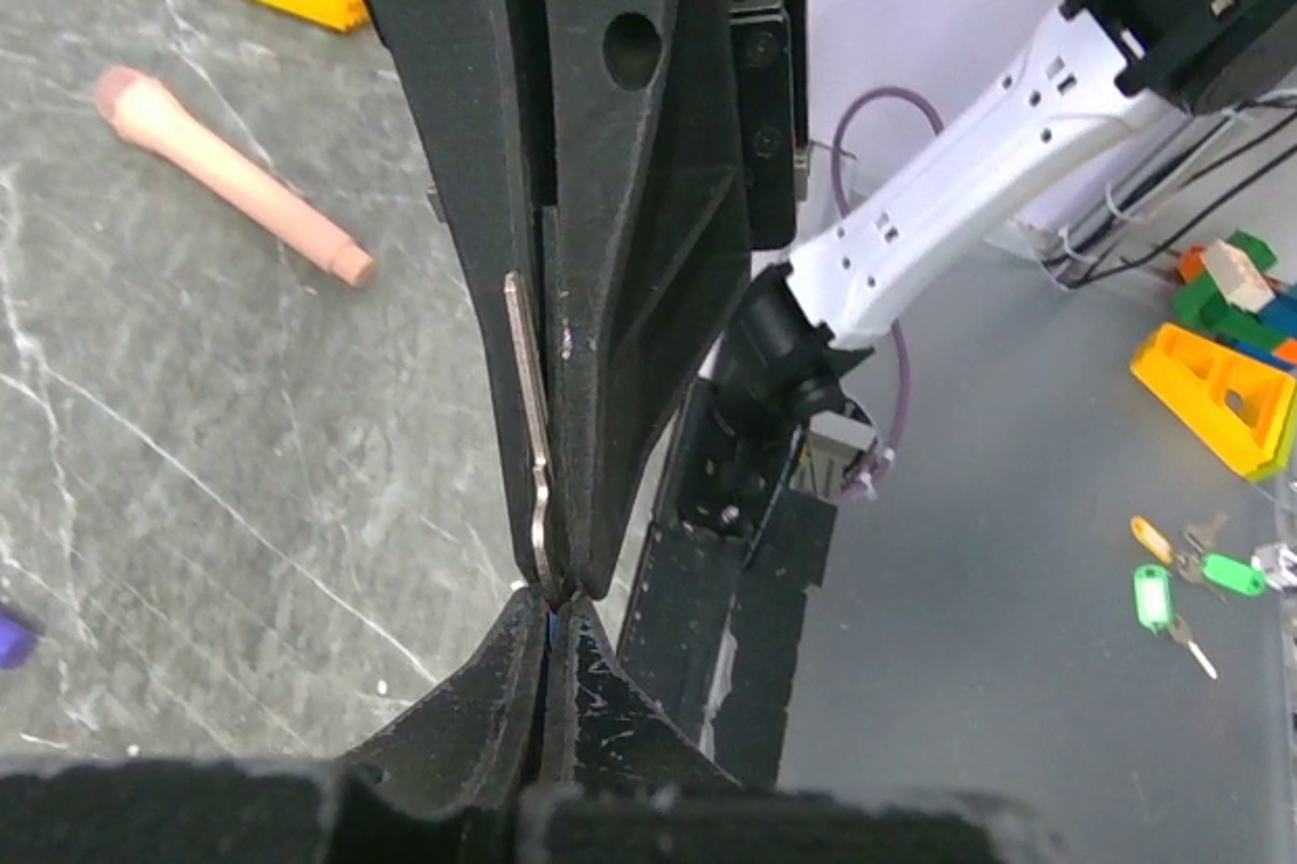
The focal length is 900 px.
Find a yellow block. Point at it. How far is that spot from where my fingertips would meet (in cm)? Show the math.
Where the fingertips would meet: at (560, 611), depth ≈ 14.9 cm
Yellow block: at (1233, 396), depth ≈ 75.5 cm
Ahead = object depth − fingertip depth = 75.5 − 14.9 = 60.6 cm
Right of the fingertips ≈ 54.6 cm
Down from the fingertips ≈ -11.0 cm
Straight-line distance = √(ahead² + right² + down²) = √(60.6² + 54.6² + (-11.0)²) = 82.3 cm
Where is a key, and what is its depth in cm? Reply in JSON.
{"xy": [1179, 625], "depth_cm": 67.6}
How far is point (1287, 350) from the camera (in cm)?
75.8
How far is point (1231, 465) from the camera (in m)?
0.748
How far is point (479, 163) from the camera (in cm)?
13.2
